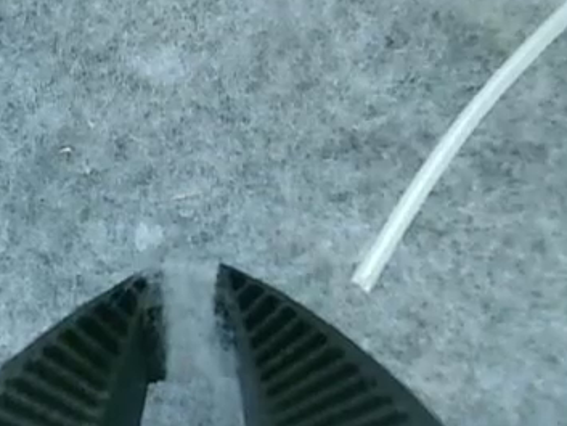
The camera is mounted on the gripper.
how far apart pixel (562, 405) and pixel (429, 198)
[cm] Round it.
=> 4
Could you estimate how far pixel (429, 198) is from the camera (cm)? Round it.
=> 13
Pixel (418, 10) — depth (cm)? Round it.
=> 13
Pixel (463, 163) — depth (cm)? Round it.
=> 13
Can you tell if pixel (424, 368) is more than 30 cm away from the camera? (Y/N)
=> N.
